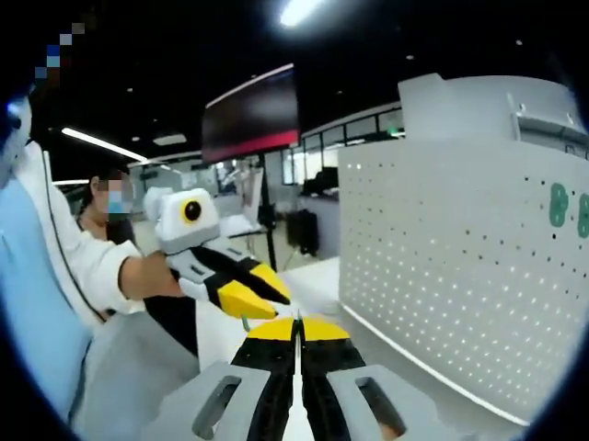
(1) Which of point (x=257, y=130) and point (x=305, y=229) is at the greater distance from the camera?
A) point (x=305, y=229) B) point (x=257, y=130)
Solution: A) point (x=305, y=229)
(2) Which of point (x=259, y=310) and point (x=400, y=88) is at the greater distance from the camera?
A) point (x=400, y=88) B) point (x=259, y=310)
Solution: A) point (x=400, y=88)
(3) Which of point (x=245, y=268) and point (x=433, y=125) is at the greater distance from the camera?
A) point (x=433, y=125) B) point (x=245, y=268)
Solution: A) point (x=433, y=125)
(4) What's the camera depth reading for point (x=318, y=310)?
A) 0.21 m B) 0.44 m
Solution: B) 0.44 m
